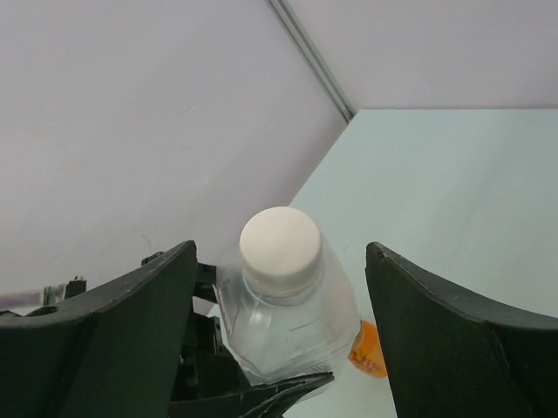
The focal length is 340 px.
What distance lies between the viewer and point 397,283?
0.108 m

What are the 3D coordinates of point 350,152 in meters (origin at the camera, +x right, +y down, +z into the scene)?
(0.174, -0.150, 0.873)

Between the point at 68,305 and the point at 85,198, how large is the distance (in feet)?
2.269

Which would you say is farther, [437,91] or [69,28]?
[437,91]

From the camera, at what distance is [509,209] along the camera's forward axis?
0.534 metres

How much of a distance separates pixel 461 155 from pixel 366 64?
320 mm

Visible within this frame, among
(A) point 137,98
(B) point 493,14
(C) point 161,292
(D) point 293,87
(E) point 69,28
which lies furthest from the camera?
(D) point 293,87

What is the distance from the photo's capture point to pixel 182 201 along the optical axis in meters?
0.796

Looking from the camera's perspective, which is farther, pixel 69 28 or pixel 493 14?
pixel 69 28

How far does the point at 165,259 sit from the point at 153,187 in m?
0.680

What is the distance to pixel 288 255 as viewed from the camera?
160 millimetres

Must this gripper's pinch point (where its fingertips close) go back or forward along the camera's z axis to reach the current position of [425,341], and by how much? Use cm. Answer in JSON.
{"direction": "back", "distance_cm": 6.2}

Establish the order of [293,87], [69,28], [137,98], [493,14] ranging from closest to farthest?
1. [493,14]
2. [69,28]
3. [137,98]
4. [293,87]

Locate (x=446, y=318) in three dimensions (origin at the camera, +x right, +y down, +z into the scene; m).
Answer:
(0.037, 0.024, 0.076)

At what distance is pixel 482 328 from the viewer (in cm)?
6.2

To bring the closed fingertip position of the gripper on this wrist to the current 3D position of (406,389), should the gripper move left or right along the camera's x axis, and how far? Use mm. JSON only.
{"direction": "right", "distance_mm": 38}

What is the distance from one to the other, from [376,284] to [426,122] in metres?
0.731

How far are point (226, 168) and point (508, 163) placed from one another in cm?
58.9

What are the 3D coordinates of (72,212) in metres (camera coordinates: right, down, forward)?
(-0.418, 0.002, 0.672)

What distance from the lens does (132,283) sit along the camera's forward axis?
9.7 centimetres

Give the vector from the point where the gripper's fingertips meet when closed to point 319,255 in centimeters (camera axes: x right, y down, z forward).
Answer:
(1.9, 0.4, 1.3)

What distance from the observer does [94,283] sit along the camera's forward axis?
0.726m

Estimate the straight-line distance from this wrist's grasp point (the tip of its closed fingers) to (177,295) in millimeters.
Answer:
48

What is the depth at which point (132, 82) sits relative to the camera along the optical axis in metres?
0.681

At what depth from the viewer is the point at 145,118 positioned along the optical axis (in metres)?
0.710

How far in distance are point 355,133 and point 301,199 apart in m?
0.232
